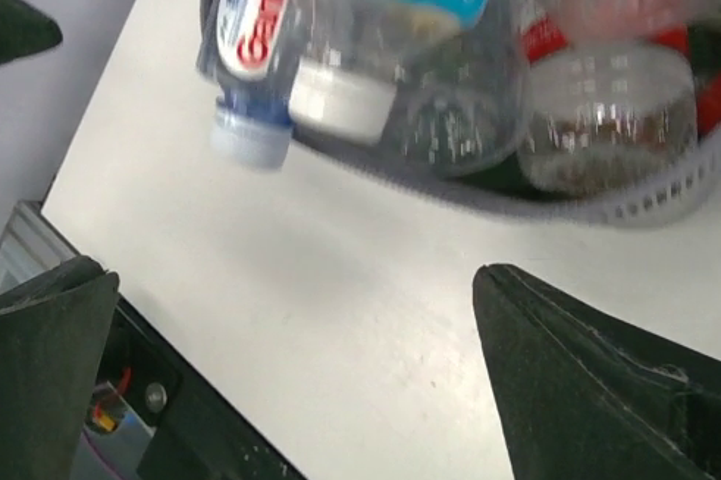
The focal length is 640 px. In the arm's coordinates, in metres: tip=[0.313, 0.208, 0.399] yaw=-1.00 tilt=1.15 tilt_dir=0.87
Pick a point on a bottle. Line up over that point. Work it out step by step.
Bottle: pixel (248, 55)
Spot straight below the gripper: (587, 292)
Error right in the image ≈ -0.046 m
Error up in the image ≈ 0.076 m
Image right, in the arm's axes = (cos(yaw), sin(yaw)) = (cos(-1.00), sin(-1.00)) = (0.540, -0.841)
Image up, in the arm's axes = (-sin(yaw), cos(yaw)) = (0.841, 0.540)
Move = error right × image right + error up × image up = -0.046 × (0.540, -0.841) + 0.076 × (0.841, 0.540) = (0.039, 0.080) m
Goal = tip + move = (0.313, 0.208) + (0.039, 0.080) = (0.352, 0.288) m
Distance to move = √(0.039² + 0.080²) = 0.089 m
Lined up before the move (within 0.02 m)? 0.089 ≥ 0.02, so no
